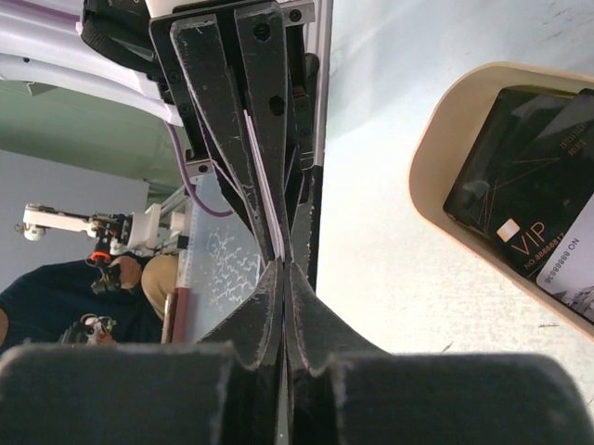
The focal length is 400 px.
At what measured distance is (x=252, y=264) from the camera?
569 mm

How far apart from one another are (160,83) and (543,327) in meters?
0.32

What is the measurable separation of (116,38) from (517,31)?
0.865 feet

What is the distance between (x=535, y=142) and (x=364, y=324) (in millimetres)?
203

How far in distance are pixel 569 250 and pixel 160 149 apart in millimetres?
2038

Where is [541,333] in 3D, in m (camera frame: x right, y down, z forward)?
(0.137, 0.062, 0.226)

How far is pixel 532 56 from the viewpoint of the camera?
25.9 cm

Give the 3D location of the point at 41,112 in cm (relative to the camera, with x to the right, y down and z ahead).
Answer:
(-112.0, -48.1, 171.3)

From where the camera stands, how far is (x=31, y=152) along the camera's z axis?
1.89 metres

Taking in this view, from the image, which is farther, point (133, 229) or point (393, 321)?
point (133, 229)

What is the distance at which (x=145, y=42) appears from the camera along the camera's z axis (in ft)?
0.82

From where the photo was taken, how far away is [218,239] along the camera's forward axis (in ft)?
2.35

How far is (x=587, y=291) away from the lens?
0.596ft

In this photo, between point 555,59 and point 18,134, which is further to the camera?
point 18,134

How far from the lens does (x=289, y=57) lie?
0.21 meters

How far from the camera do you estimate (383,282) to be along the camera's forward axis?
343 mm

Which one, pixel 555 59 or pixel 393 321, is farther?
pixel 393 321
